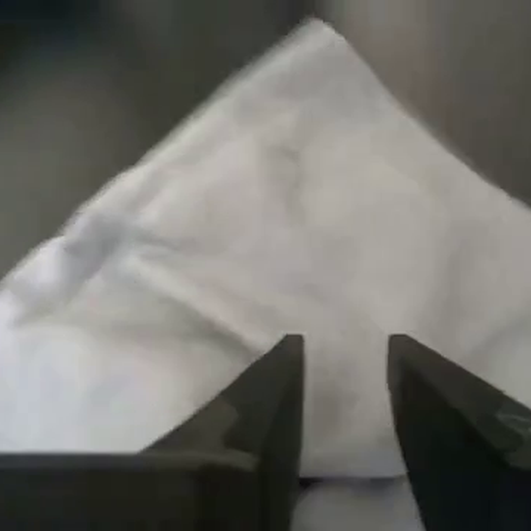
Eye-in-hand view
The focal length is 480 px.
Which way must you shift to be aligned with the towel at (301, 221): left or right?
Left

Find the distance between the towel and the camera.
Approximately 7.5 inches

